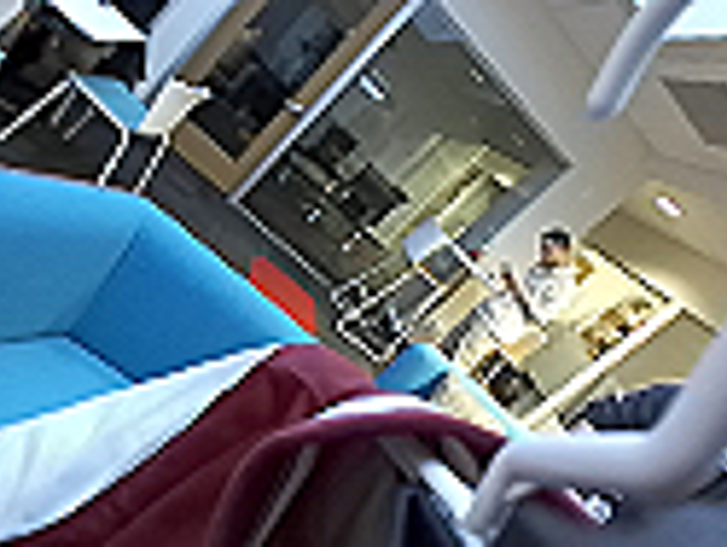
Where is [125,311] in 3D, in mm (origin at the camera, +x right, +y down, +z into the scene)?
(-489, 78, 1048)

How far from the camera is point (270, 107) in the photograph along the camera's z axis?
12.989 feet

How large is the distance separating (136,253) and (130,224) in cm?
6.9

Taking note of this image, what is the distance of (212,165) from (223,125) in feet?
1.089

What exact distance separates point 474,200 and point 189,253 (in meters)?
3.773

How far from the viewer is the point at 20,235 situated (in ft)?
2.447

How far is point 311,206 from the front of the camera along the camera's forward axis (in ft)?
14.850

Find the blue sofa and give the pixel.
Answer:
(8,276)

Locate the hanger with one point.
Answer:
(718,392)

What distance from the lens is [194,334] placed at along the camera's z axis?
1.075 metres

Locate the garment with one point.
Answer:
(252,439)

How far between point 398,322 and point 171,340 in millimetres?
3166

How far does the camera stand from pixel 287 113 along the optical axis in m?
3.845

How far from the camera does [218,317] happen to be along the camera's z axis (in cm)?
107.5

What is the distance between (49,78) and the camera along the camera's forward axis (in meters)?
2.872

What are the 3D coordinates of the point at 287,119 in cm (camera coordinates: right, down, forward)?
(-56.2, -114.0, 387.1)

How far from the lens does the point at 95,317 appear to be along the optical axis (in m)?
1.044
